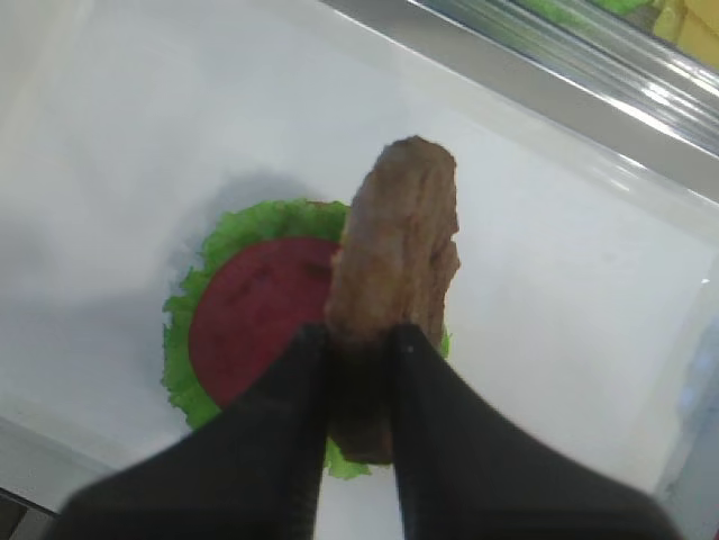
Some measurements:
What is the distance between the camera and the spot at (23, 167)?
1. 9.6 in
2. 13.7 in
1. 9.6 in
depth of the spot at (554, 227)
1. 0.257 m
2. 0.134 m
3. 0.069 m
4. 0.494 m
1. 0.257 m
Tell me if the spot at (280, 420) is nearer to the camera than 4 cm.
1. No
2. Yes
1. No
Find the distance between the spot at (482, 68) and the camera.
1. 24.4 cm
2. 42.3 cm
1. 24.4 cm
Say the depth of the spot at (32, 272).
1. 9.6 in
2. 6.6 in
1. 9.6 in
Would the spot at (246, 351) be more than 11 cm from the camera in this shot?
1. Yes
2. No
1. Yes
